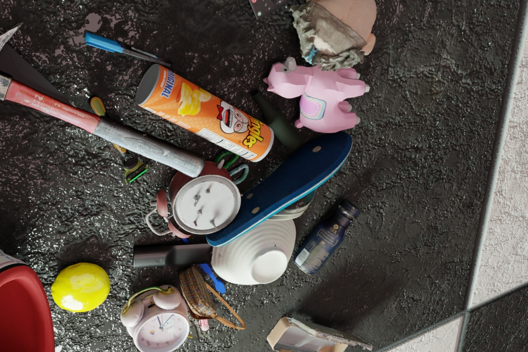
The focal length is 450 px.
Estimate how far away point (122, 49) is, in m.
0.595
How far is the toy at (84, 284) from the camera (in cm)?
73.7
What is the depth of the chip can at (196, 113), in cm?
66.1
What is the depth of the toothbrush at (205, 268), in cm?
82.1
